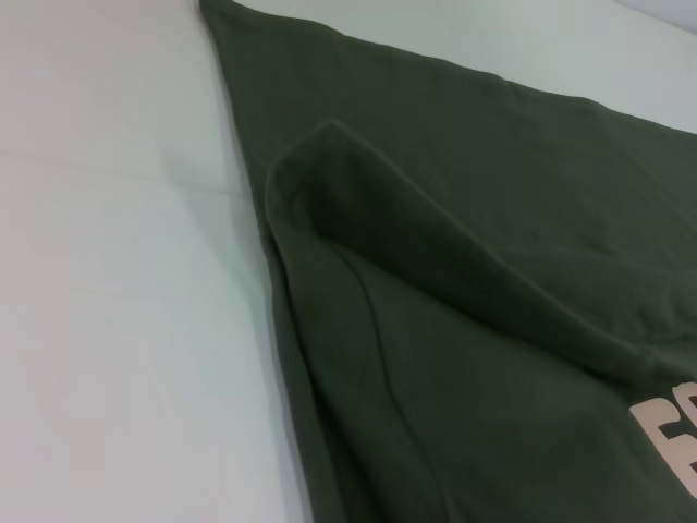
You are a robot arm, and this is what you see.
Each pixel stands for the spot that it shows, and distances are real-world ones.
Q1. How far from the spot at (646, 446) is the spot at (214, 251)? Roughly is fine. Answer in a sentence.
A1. The Euclidean distance from the spot at (214, 251) to the spot at (646, 446) measures 21 centimeters.

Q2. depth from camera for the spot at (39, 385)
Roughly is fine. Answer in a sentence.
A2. From the lens, the spot at (39, 385) is about 20 centimeters away.

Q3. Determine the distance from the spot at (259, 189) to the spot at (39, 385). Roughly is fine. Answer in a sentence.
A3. The estimated distance from the spot at (39, 385) to the spot at (259, 189) is 14 centimeters.

